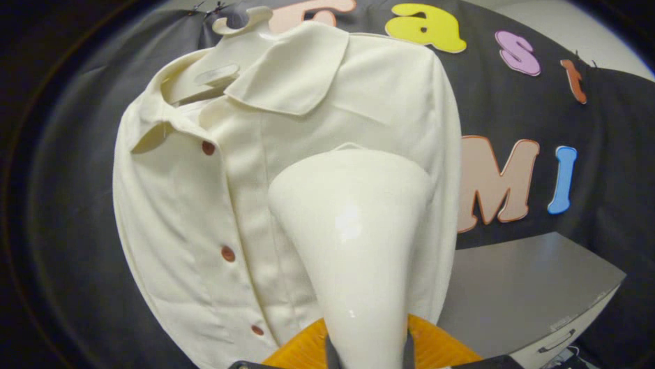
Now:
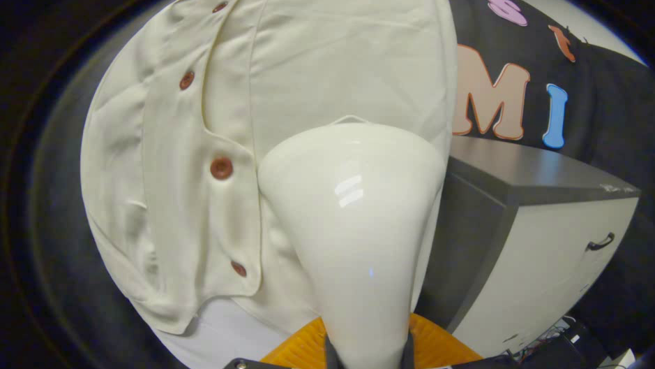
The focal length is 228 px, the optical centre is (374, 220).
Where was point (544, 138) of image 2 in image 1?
[549, 208]
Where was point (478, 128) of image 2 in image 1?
[482, 221]
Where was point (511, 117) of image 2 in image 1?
[517, 199]
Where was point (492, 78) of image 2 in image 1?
[500, 165]
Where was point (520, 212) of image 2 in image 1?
out of view
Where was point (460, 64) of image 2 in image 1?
[468, 160]
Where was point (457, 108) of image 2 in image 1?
[464, 206]
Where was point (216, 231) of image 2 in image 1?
out of view
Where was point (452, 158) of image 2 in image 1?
hidden
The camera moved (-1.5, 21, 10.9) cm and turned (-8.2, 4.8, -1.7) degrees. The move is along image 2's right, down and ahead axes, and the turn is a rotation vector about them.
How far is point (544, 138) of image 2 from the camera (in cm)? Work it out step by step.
Same point in image 1: (549, 208)
Lens distortion: too large to triangulate
Depth by eye ≈ 61.2 cm
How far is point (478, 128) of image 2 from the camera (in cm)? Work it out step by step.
Same point in image 1: (482, 221)
Lens distortion: too large to triangulate
Depth by eye ≈ 54.7 cm
